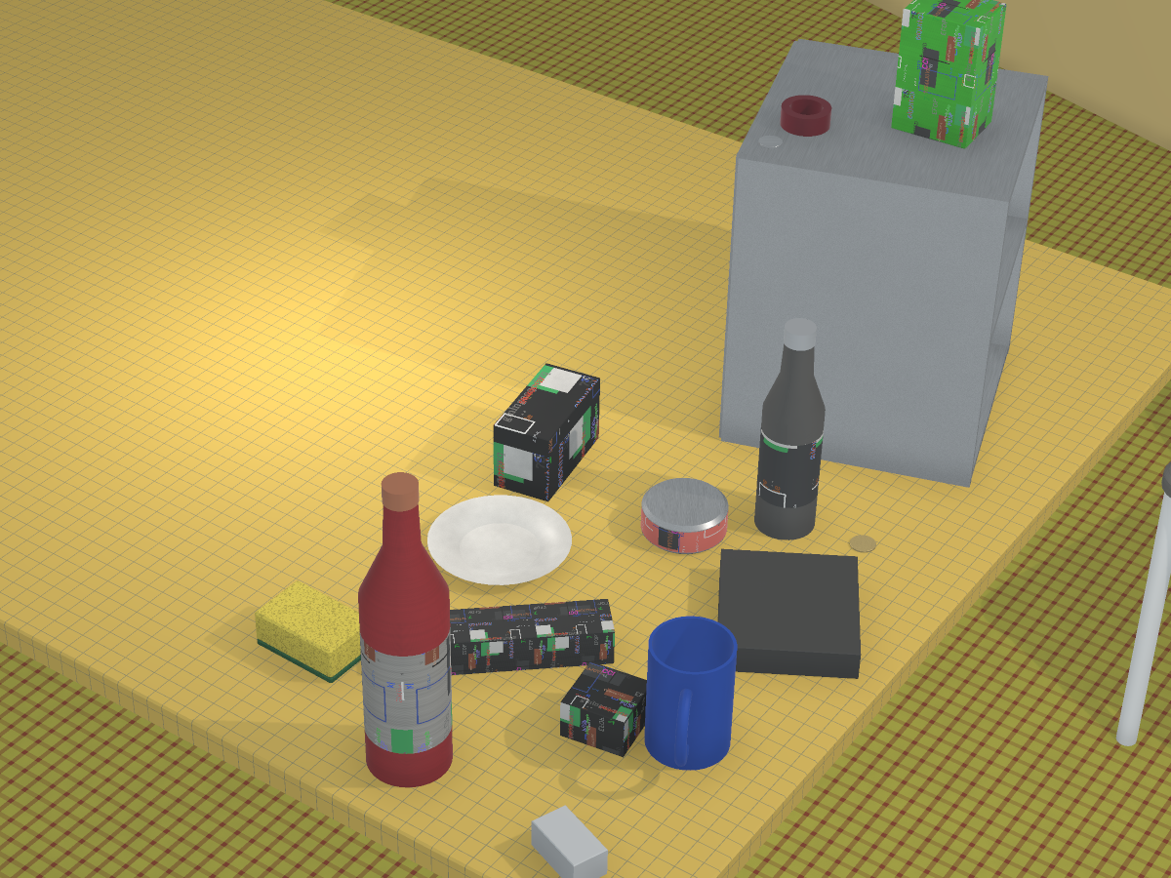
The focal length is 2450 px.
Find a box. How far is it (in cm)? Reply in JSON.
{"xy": [531, 636], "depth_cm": 221.7}
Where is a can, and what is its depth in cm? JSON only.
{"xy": [684, 515], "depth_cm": 237.3}
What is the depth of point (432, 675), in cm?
205.0
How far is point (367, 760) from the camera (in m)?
2.13
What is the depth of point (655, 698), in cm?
211.0
